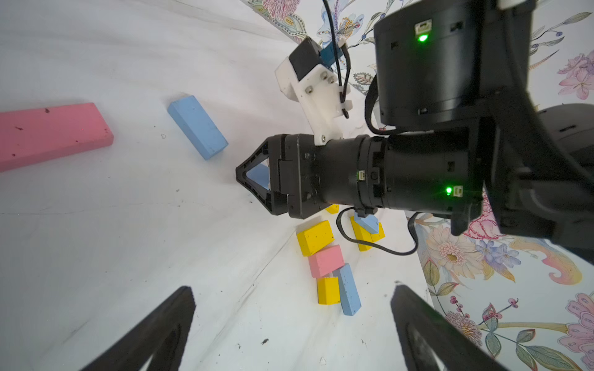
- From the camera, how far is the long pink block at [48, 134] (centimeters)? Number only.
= 13.7
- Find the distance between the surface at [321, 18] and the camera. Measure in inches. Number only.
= 19.3
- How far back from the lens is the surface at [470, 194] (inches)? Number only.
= 4.6
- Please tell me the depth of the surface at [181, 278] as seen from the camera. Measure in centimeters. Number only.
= 17.7
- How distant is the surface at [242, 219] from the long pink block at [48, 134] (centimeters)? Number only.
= 15.8
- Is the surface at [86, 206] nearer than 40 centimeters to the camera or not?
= yes
